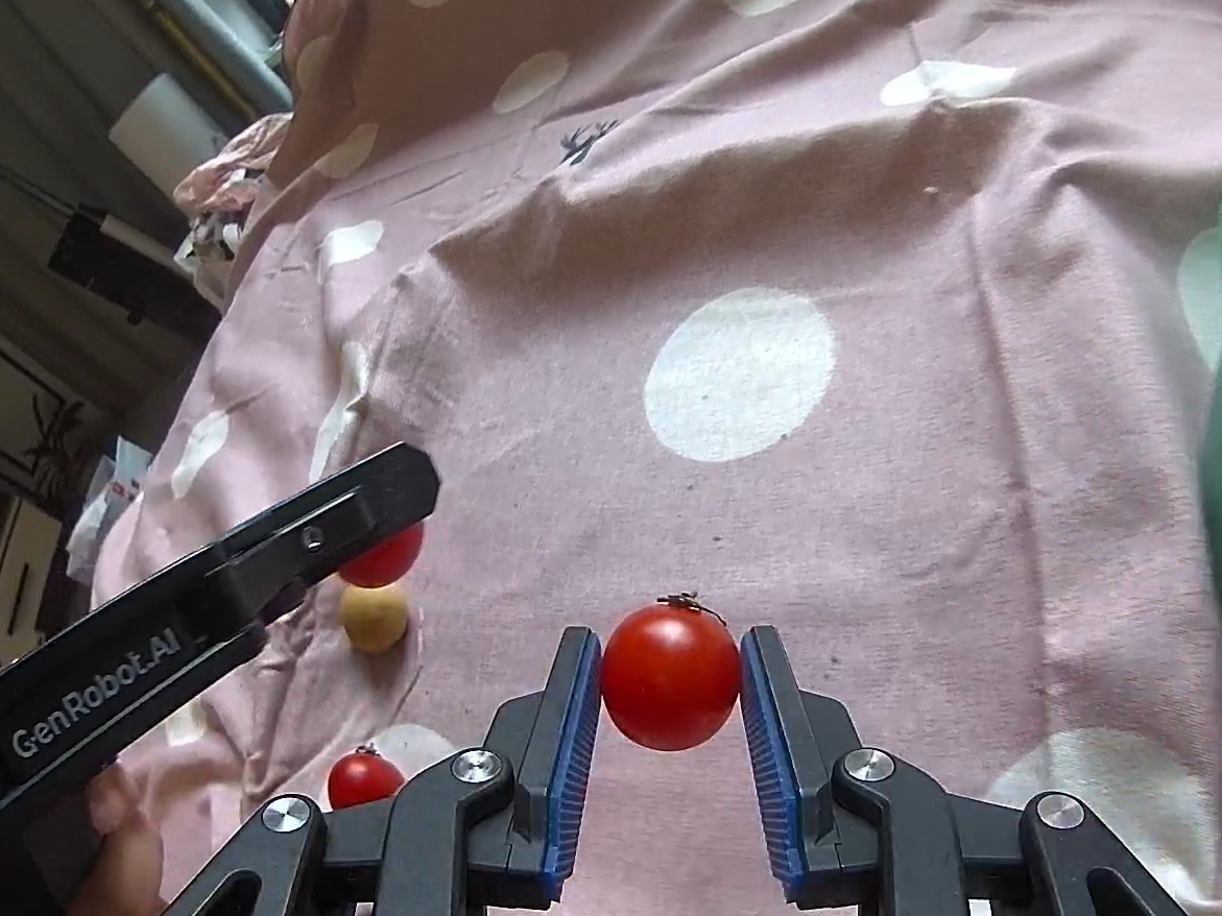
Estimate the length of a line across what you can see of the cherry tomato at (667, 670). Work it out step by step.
Actual size ~ 2.8 cm
Endpoints: (637, 610), (703, 741)
Apparent size = sqrt((703 - 637)**2 + (741 - 610)**2) = 147 px
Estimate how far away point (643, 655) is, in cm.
11.2
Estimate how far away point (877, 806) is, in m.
0.072
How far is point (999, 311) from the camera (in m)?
0.164
